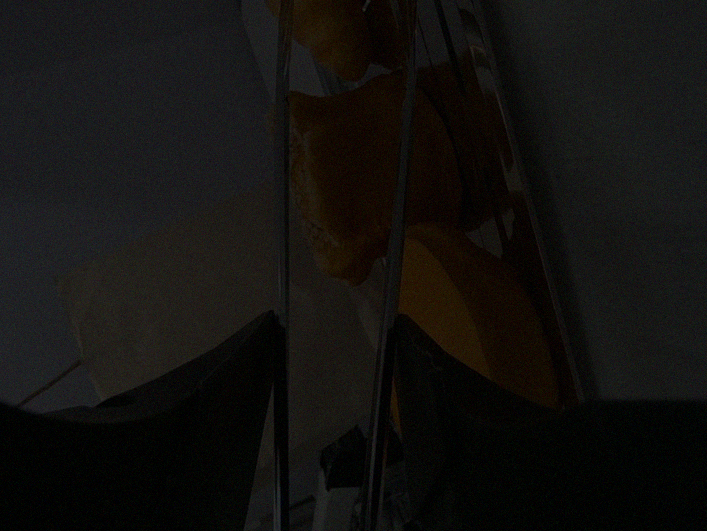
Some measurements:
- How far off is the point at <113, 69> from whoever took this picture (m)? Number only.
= 0.815
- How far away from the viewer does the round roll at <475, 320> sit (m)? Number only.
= 0.177
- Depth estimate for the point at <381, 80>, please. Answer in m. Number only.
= 0.252
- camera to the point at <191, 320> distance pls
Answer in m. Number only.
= 0.409
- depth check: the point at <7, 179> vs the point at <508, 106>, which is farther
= point at <7, 179>
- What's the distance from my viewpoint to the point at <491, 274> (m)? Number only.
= 0.185
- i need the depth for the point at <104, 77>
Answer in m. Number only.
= 0.813
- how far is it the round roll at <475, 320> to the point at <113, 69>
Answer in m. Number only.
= 0.912
